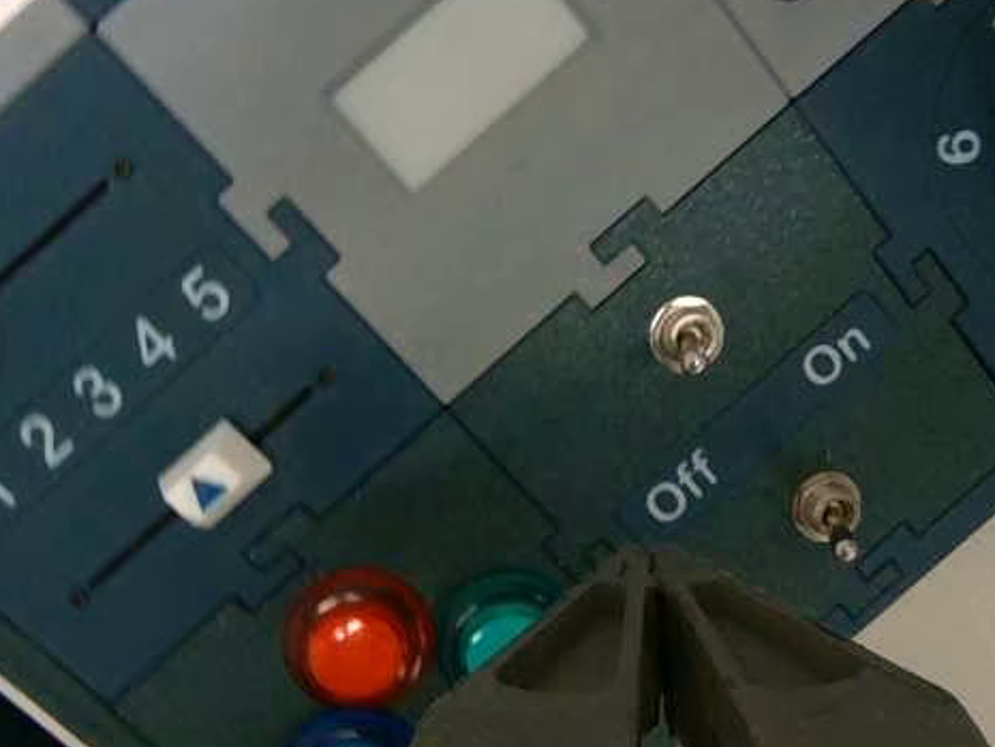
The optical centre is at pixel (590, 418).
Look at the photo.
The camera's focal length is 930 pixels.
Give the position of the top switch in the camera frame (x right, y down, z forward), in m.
(0.018, -0.018, 0.202)
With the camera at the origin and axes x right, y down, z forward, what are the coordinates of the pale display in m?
(-0.026, -0.072, 0.187)
